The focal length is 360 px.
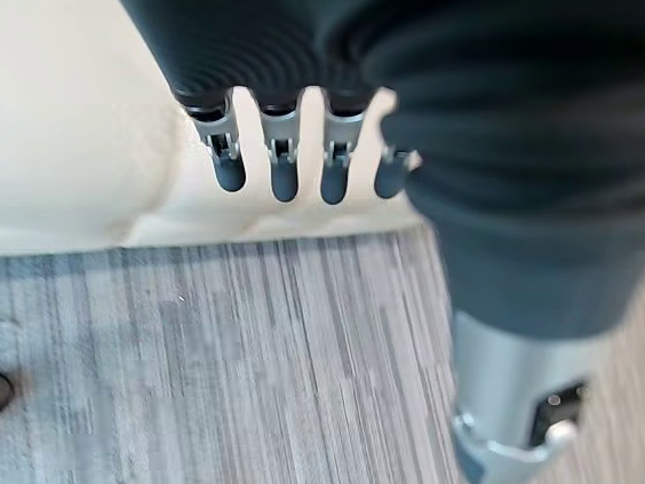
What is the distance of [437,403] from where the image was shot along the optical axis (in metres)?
0.958

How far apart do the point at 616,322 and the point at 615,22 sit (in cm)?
4.0

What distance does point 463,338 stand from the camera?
0.064 m

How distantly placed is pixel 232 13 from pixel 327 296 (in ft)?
2.477

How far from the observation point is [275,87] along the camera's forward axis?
9.1 cm

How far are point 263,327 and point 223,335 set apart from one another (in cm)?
7.9

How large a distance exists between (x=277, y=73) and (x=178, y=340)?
623 millimetres

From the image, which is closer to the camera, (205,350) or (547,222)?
(547,222)

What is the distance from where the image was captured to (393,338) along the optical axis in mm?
896

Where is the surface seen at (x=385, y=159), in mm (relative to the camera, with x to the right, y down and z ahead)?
(25, -32, 141)

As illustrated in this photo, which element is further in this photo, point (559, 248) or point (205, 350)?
point (205, 350)

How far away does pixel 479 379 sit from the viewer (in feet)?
0.208

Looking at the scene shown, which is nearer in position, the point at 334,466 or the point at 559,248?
the point at 559,248

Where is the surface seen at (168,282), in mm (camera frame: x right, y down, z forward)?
(-265, 70, 631)

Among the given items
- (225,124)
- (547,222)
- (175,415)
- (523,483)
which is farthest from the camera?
(175,415)

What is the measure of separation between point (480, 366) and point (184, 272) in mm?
648

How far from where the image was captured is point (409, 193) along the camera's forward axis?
0.212 feet

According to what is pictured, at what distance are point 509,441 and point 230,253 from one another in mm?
670

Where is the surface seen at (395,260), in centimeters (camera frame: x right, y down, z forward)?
(19.4, 5.0, 94.8)

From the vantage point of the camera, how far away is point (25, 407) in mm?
513

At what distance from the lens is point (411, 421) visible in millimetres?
886

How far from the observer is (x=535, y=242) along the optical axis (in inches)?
1.84

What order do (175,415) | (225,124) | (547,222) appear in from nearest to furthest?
1. (547,222)
2. (225,124)
3. (175,415)
